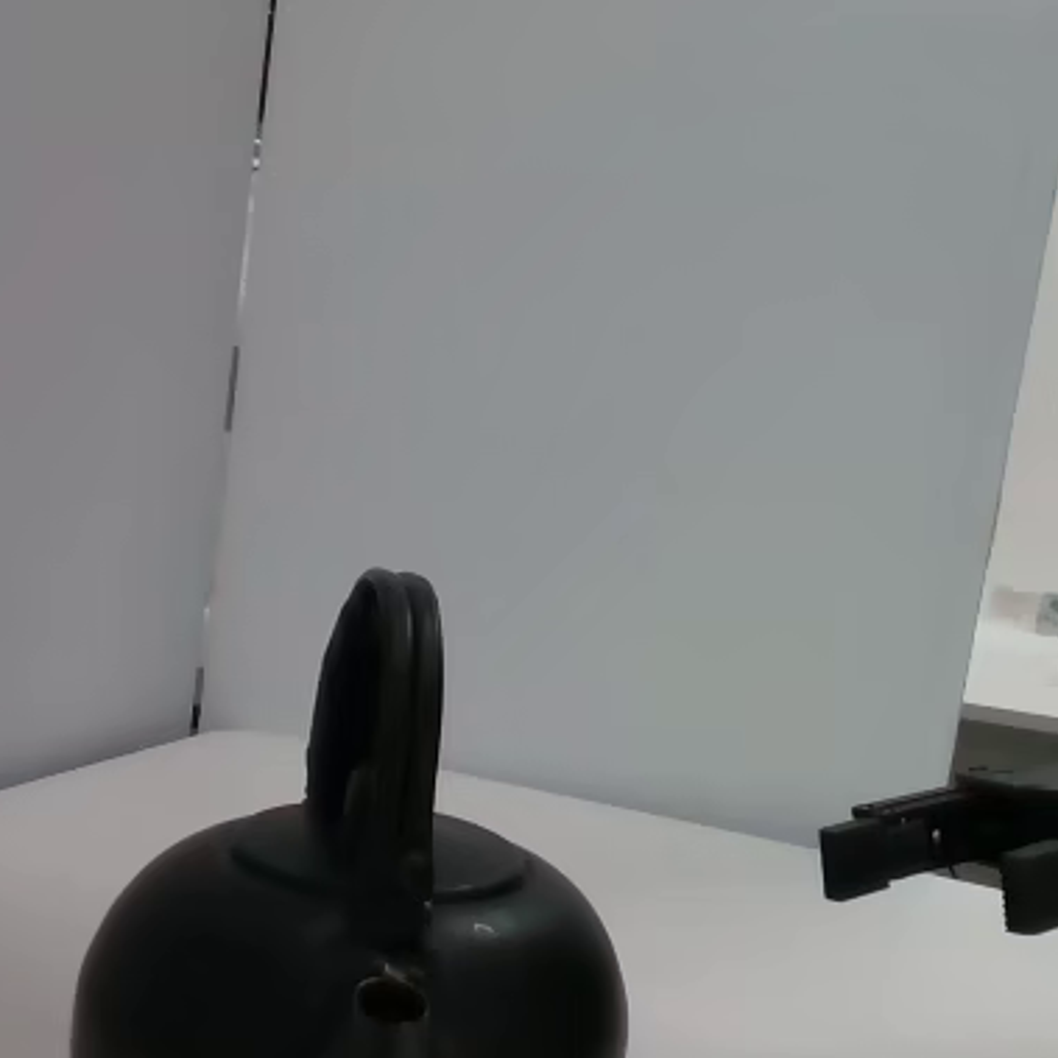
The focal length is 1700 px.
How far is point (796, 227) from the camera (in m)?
0.835
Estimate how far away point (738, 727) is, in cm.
87.5
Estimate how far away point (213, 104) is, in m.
0.843
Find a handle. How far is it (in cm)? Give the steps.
Pixel: (381, 699)
Opposite edges: (364, 915), (384, 569)
Size in pixels = √((384 − 364)² + (915 − 569)²) = 347 px
Actual size ≈ 8.3 cm
Distance = focal length × actual size / size in pixels = 1700 × 8.3 / 347 = 40.7 cm
